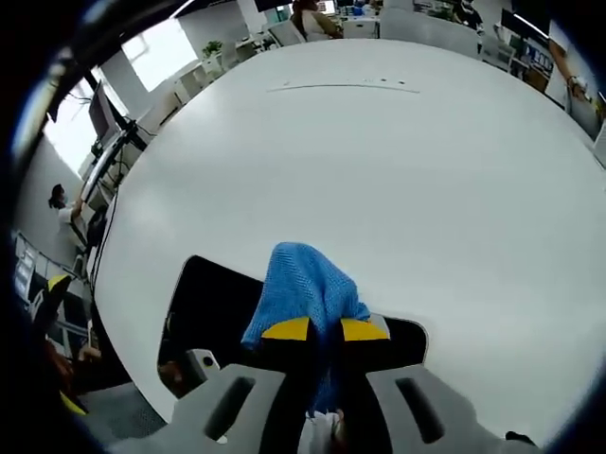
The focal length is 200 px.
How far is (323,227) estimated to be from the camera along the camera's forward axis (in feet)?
0.55

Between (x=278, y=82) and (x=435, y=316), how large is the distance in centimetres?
48.6

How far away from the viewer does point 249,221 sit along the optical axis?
0.18 meters

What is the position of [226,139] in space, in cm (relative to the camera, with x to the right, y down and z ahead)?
(-13.7, -14.3, 27.0)

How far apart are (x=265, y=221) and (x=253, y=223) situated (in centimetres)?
1.3

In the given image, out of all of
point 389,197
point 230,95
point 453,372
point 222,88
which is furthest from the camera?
point 222,88

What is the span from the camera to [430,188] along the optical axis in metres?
0.16

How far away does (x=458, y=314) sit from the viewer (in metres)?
0.11

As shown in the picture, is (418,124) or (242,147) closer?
(418,124)

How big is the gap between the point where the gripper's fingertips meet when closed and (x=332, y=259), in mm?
40

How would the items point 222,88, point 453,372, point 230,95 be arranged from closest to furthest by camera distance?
point 453,372 < point 230,95 < point 222,88

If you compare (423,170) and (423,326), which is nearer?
(423,326)

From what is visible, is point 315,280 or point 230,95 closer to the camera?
point 315,280

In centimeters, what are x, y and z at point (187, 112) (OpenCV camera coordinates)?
(-38.2, -35.8, 43.3)

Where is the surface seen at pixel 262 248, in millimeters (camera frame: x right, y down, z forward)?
(-44, 16, 169)

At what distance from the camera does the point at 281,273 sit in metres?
0.13

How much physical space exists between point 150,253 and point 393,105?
40.3cm

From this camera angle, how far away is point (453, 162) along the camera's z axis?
171mm

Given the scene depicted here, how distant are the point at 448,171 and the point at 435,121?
10.0 cm

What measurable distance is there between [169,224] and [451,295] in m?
0.31

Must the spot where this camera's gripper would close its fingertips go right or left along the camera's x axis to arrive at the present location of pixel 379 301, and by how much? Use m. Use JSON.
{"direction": "right", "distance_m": 0.035}

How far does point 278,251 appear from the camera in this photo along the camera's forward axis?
5.23 inches

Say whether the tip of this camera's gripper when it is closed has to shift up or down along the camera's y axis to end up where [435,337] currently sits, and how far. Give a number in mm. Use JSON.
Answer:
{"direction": "down", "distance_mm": 21}

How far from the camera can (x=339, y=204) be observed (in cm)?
17.3

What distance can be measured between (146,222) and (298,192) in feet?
0.83

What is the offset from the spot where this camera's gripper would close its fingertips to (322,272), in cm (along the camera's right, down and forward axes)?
(-0.6, -2.9, -0.9)

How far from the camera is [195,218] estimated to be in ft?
0.68
